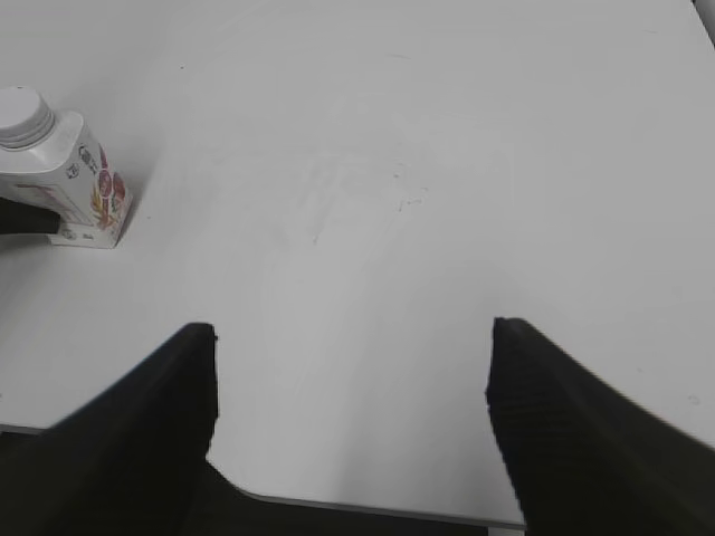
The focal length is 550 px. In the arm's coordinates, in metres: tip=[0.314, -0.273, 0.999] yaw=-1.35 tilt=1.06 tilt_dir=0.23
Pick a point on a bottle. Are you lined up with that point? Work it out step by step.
Bottle: pixel (79, 185)
Going straight down, the gripper lands at: (361, 535)
Offset right in the image ≈ -0.191 m
Offset up in the image ≈ 0.217 m
Image right, in the arm's axes = (cos(yaw), sin(yaw)) = (cos(-1.35), sin(-1.35)) = (0.219, -0.976)
Image up, in the arm's axes = (-sin(yaw), cos(yaw)) = (0.976, 0.219)
Move = offset right × image right + offset up × image up = -0.191 × (0.219, -0.976) + 0.217 × (0.976, 0.219) = (0.170, 0.234) m
New position = tip + move = (0.314, -0.273) + (0.170, 0.234) = (0.484, -0.039) m
Length of the move = √(0.170² + 0.234²) = 0.289 m
Lined up (within 0.02 m)? 0.289 ≥ 0.02, so no
